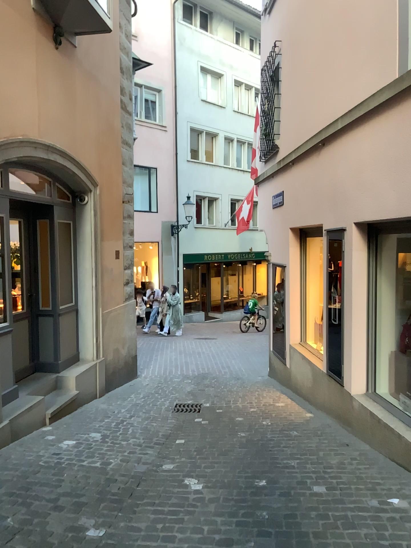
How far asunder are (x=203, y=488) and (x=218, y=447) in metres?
0.91

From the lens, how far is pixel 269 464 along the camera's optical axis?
12.3 ft

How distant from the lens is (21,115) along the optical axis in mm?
4363

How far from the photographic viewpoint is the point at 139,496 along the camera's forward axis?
3.17m

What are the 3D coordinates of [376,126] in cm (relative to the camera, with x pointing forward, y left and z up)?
(397, -151, 124)

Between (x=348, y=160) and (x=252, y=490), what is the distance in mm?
3159

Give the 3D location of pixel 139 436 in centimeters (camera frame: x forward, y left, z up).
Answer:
(451, 65, -167)

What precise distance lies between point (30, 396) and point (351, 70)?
4.67 metres

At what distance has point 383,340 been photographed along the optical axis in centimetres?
458

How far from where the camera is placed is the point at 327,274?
16.3 ft

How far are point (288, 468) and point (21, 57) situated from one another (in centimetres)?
446

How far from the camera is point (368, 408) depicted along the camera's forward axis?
422 centimetres

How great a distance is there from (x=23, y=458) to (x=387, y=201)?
3740 mm

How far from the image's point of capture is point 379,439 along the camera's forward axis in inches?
157

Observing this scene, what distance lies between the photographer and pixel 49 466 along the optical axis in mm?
3672

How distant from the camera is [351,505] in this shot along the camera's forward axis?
9.73ft

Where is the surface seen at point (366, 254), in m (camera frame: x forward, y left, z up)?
(4.62, -1.64, 0.13)
